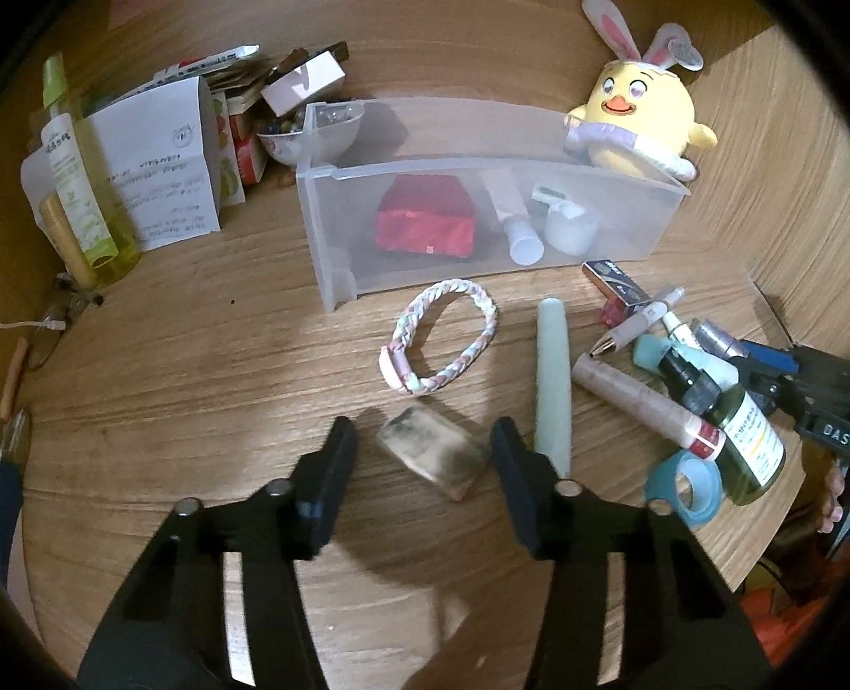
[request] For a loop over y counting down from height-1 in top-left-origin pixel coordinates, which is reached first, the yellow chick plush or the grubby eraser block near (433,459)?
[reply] the grubby eraser block
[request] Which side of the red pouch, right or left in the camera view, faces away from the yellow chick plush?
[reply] left
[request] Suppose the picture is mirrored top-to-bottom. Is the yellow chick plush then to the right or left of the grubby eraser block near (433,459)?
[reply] right
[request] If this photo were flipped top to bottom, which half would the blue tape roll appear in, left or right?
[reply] right
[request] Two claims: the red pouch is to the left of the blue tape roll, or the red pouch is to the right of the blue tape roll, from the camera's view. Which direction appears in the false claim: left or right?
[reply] right
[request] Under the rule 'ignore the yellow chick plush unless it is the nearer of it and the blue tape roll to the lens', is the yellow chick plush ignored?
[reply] yes
